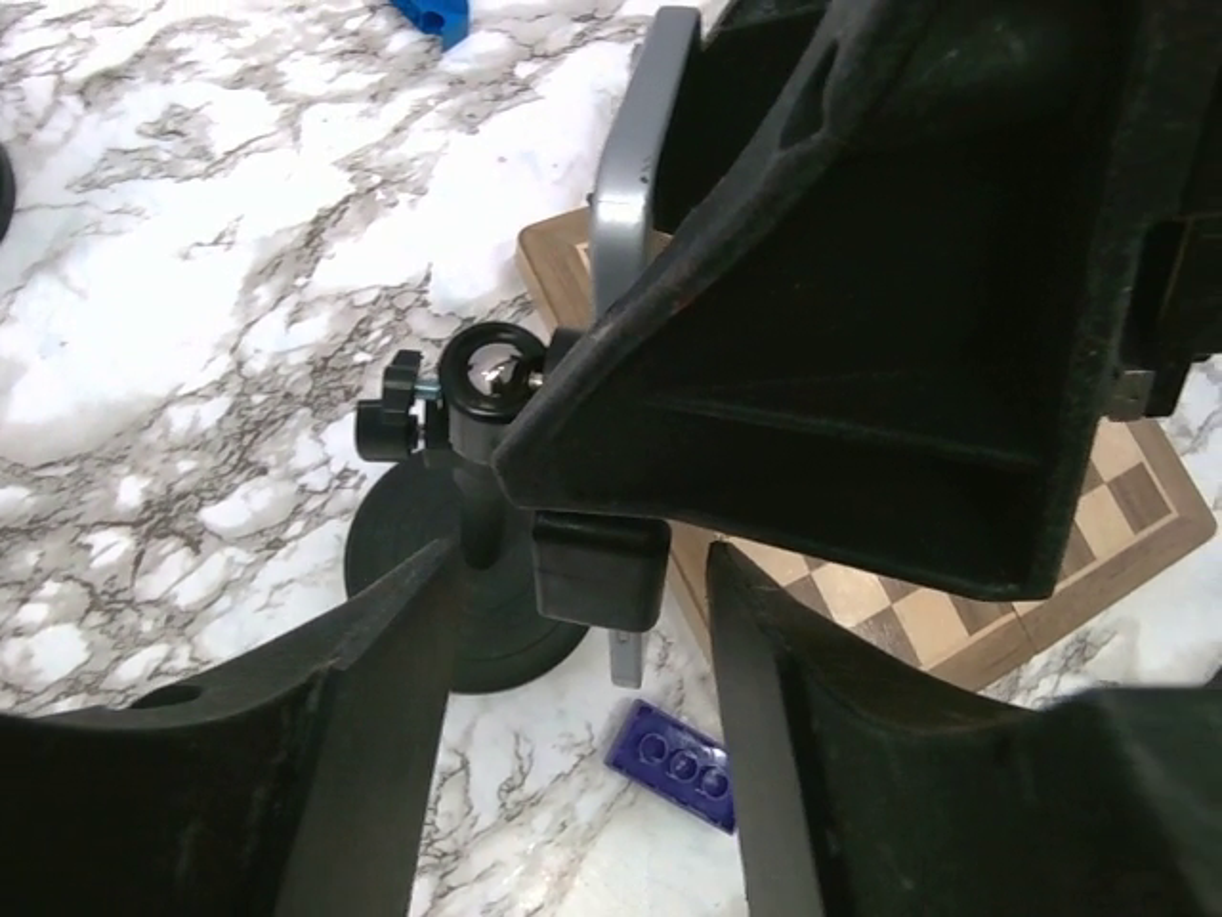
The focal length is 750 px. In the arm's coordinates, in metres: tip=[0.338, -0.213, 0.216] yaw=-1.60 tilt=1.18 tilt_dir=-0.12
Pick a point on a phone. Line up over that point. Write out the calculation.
Phone: pixel (621, 211)
Going straight down, the gripper lands at: (584, 561)
Offset right in the picture: about -0.007 m (measured parallel to the ground, though from here the point appears right of the landing spot)
Offset up in the picture: about 0.033 m
Picture right, in the arm's axes = (cos(yaw), sin(yaw)) = (cos(-1.60), sin(-1.60)) = (-0.029, -1.000)
Picture up, in the arm's axes = (-sin(yaw), cos(yaw)) = (1.000, -0.029)
Move = offset right * picture right + offset up * picture up = -0.007 * (-0.029, -1.000) + 0.033 * (1.000, -0.029) = (0.033, 0.006) m
Target = tip + move = (0.338, -0.213) + (0.033, 0.006) = (0.371, -0.207) m
Length of the move = sqrt(0.033^2 + 0.006^2) = 0.034 m
Lined up already (within 0.02 m)? 0.034 >= 0.02, so no
